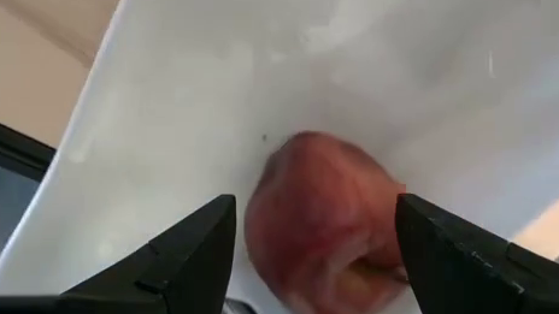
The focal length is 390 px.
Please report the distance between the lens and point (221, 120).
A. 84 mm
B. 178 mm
B
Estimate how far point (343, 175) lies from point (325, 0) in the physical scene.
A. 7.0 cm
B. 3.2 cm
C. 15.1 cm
A
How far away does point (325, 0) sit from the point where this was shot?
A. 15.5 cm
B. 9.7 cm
A
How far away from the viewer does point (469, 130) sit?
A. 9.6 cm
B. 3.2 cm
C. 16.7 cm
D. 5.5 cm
C
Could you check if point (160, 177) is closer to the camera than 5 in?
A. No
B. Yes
A
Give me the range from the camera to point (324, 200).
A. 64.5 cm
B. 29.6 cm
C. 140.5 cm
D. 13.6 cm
D
